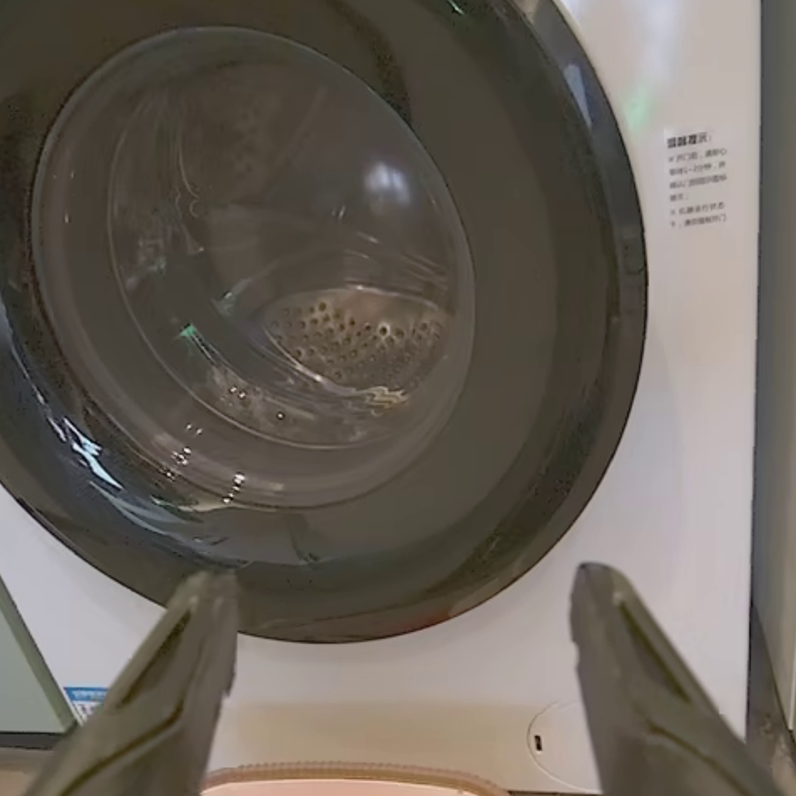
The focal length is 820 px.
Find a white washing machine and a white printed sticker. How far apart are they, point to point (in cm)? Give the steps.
White washing machine: at (268, 131), depth ≈ 48.4 cm
White printed sticker: at (699, 164), depth ≈ 43.0 cm
Difference in the image plane ≈ 24.0 cm
Depth difference = 48.4 - 43.0 = 5.4 cm
Straight-line distance = √(difference in the image plane² + depth difference²) = √(24.0² + 5.4²) = 24.6 cm
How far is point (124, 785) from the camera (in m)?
0.073
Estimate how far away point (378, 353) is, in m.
0.539
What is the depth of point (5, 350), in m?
0.567
